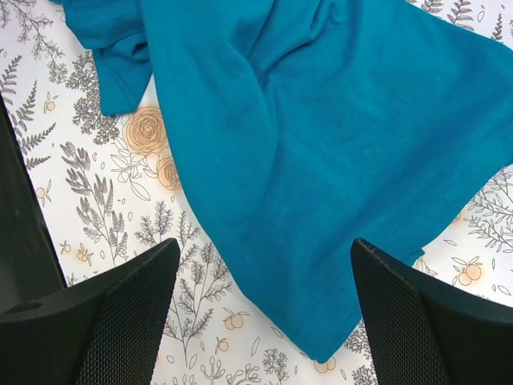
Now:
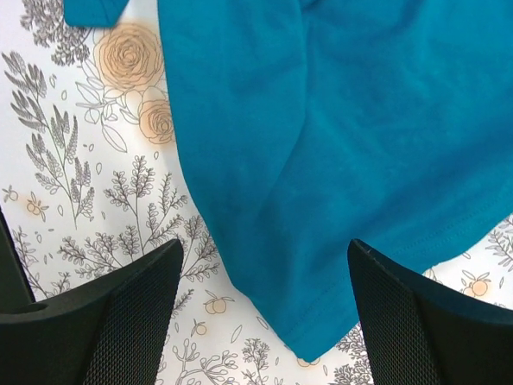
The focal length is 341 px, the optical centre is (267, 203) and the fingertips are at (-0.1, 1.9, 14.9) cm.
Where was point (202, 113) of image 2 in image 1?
[196, 153]
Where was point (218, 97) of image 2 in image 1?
[205, 140]
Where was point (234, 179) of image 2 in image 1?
[228, 201]
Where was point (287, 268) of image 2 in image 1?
[287, 273]
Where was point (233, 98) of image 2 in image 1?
[215, 138]
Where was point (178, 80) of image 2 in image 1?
[172, 132]
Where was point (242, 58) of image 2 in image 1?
[216, 107]
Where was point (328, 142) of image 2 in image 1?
[305, 164]
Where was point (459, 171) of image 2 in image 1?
[418, 166]
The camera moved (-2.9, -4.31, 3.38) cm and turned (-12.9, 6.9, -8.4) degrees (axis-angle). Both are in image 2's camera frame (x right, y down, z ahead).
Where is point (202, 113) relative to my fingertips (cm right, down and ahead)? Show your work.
In image 1: (196, 153)
Lens distortion: small
Corrected for the turn = (196, 153) rotated by (12.9, -6.9, 8.4) degrees = (161, 53)
Shift in y = 53 - 113 = -60 px
Pixels from centre = 53 - 203 = -150 px
Depth = (focal length * move down - pixels from centre * move ahead) / shift = (341 * (-4.31) - (-150) * 3.38) / (-60) = (-1469.71 - (-507)) / (-60) = -962.71 / (-60) = 16.0 cm
Right of the camera = (x - centre x) * depth / focal length = (202 - 267) * 16.0 / 341 = -3.0 cm
Down from the camera = (y - centre y) * depth / focal length = (113 - 203) * 16.0 / 341 = -4.2 cm
From the fingertips = (right, down, depth) - fingertips = (-3.0, -4.2, 16.0) - (-0.1, 1.9, 14.9) = (-2.9, -6.1, 1.1) cm
Between the fingers? no
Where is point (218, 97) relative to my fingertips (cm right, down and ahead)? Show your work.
In image 1: (205, 140)
Lens distortion: small
Corrected for the turn = (205, 140) rotated by (12.9, -6.9, 8.4) degrees = (172, 40)
Shift in y = 40 - 97 = -57 px
Pixels from centre = 40 - 203 = -163 px
Depth = (focal length * move down - pixels from centre * move ahead) / shift = (341 * (-4.31) - (-163) * 3.38) / (-57) = (-1469.71 - (-550.94)) / (-57) = -918.77 / (-57) = 16.1 cm
Right of the camera = (x - centre x) * depth / focal length = (218 - 267) * 16.1 / 341 = -2.3 cm
Down from the camera = (y - centre y) * depth / focal length = (97 - 203) * 16.1 / 341 = -5.0 cm
From the fingertips = (right, down, depth) - fingertips = (-2.3, -5.0, 16.1) - (-0.1, 1.9, 14.9) = (-2.2, -6.9, 1.2) cm
Between the fingers? no
